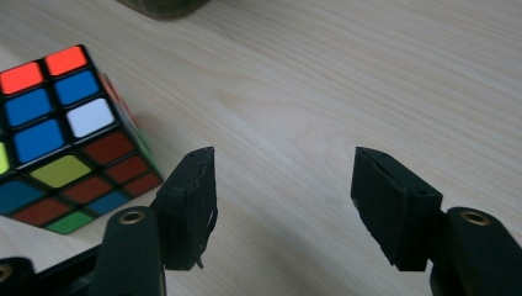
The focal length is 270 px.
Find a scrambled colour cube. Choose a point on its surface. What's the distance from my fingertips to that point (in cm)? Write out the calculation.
Where the fingertips would meet: pixel (281, 163), depth ≈ 11.2 cm
Scrambled colour cube: pixel (67, 132), depth ≈ 9.9 cm
Forward = object depth - fingertip depth = 9.9 - 11.2 = -1.3 cm
Right of the fingertips ≈ -8.1 cm
Down from the fingertips ≈ -1.2 cm
Total distance = √(forward² + right² + down²) = √((-1.3)² + (-8.1)² + (-1.2)²) = 8.3 cm
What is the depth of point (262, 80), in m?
0.188
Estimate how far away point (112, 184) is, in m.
0.125
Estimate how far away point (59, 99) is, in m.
0.107
